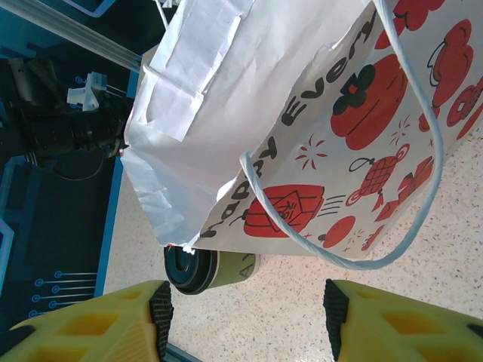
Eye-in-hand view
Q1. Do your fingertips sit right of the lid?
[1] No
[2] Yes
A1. [2]

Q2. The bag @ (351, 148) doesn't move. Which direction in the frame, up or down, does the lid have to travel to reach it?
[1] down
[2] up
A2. [2]

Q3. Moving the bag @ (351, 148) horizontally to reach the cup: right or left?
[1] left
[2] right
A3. [1]

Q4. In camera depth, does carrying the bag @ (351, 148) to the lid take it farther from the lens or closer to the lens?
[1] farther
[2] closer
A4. [1]

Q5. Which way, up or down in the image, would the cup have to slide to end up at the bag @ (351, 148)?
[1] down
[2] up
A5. [2]

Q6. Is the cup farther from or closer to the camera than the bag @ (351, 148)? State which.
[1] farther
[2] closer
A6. [1]

